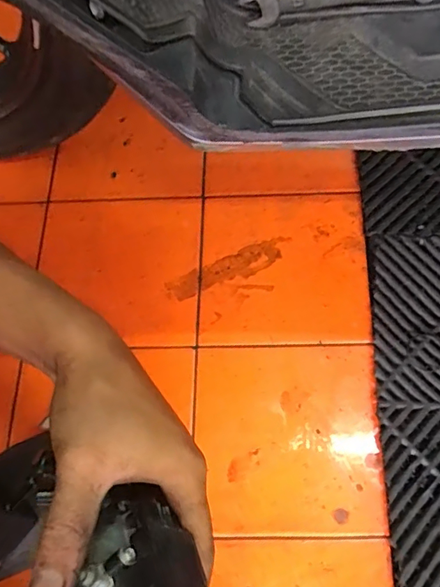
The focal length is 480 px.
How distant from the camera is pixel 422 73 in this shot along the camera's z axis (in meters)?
0.299

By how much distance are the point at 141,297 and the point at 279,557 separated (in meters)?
0.325

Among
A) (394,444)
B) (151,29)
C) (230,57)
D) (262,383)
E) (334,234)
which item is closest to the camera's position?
(151,29)

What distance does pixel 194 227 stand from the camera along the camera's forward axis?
62.4 centimetres

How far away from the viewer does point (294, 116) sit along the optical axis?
30.5 cm

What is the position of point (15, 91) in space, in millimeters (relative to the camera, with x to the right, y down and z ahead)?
(-221, -218, 580)

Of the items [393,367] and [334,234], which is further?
[334,234]

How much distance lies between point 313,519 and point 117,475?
1.006 feet

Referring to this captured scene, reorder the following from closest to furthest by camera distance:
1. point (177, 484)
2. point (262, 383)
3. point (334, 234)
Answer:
point (177, 484), point (262, 383), point (334, 234)

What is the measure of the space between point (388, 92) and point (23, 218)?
20.21 inches

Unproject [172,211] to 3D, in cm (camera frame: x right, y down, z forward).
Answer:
(-5.9, -10.2, 63.9)

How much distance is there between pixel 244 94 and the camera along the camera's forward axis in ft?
1.036

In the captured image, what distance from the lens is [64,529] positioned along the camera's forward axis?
0.206m

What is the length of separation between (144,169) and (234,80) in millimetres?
367

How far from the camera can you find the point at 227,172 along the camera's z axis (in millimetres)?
638

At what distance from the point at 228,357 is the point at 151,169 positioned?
282 millimetres

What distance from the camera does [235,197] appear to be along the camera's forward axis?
636 millimetres

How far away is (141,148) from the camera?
0.679 m

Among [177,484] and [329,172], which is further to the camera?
[329,172]

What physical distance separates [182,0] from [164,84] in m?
0.061

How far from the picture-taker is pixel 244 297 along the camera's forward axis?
22.50 inches

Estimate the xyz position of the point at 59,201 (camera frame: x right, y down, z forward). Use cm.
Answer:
(-20.7, -11.6, 67.0)
